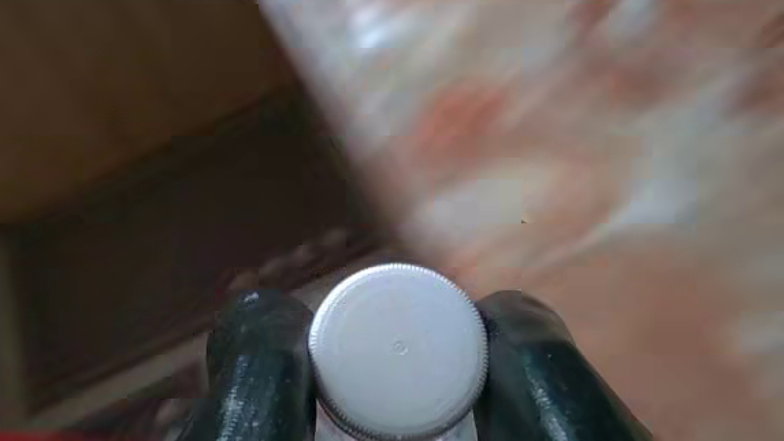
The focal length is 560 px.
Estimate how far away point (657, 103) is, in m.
0.248
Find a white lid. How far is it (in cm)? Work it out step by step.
Position in the image: (396, 333)
Edges: (378, 265), (421, 438)
Size in pixels = √((421 - 378)² + (438 - 265)²) = 178 px
Actual size ≈ 2.7 cm
Distance = focal length × actual size / size in pixels = 560 × 2.7 / 178 = 8.5 cm
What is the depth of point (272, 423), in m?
0.062
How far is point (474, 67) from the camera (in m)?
0.277
